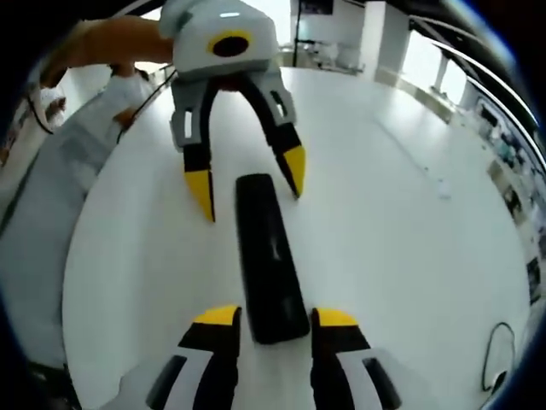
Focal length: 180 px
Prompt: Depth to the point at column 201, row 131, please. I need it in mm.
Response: Roughly 128 millimetres.

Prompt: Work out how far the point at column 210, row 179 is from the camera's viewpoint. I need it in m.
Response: 0.142 metres or so.

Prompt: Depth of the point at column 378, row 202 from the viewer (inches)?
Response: Maybe 7.3 inches.

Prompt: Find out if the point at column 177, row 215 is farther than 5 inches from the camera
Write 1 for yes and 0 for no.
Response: 1

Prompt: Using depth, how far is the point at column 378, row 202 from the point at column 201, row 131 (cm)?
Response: That's roughly 19.7 centimetres.

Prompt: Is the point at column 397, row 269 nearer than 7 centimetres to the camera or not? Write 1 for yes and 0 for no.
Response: 0

